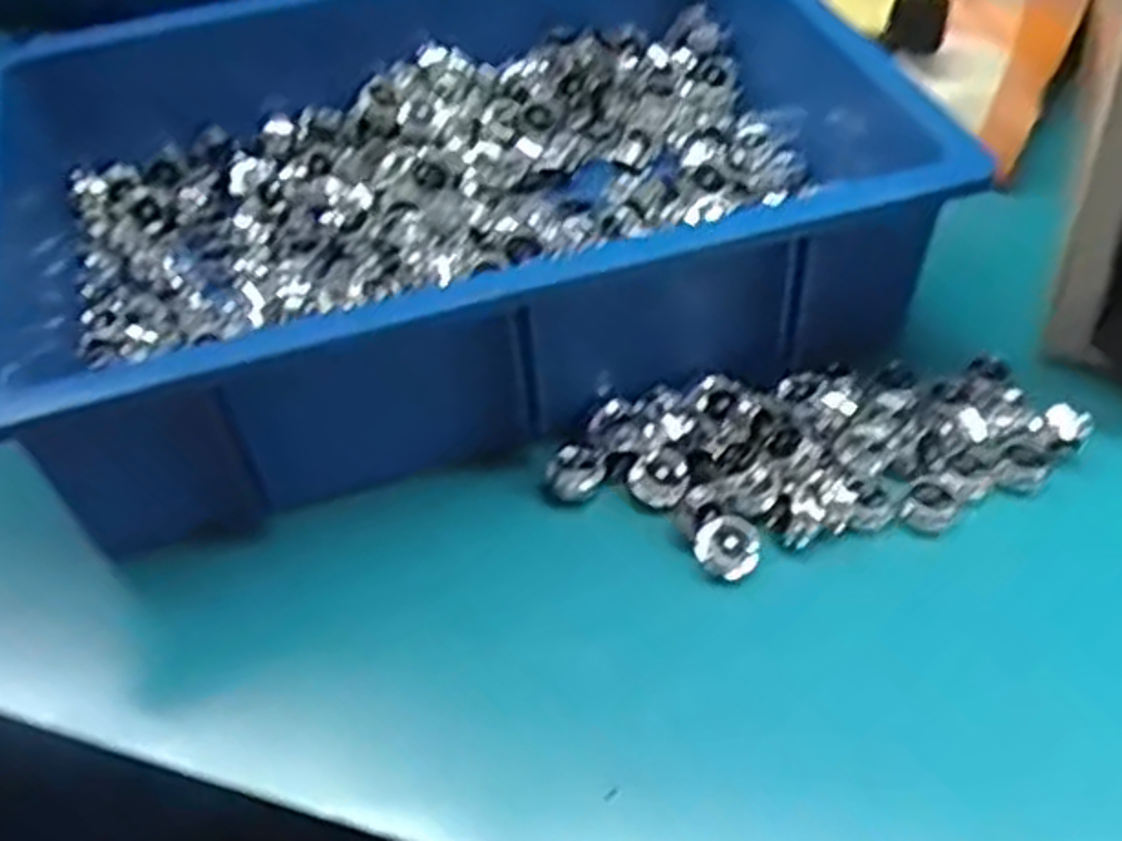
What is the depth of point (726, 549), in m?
0.47
